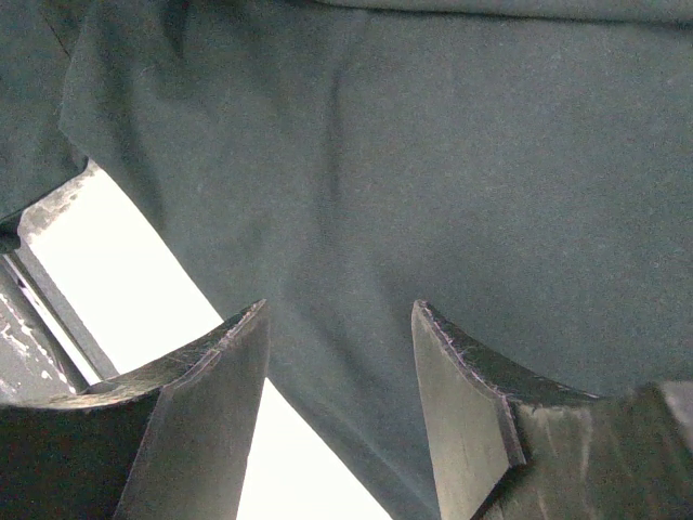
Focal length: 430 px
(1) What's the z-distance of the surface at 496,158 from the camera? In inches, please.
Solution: Somewhere near 8.2 in.
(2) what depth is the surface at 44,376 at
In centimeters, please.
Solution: Roughly 28.0 cm.
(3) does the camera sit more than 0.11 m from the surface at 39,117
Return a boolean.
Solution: true
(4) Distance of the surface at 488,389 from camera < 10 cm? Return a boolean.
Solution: true
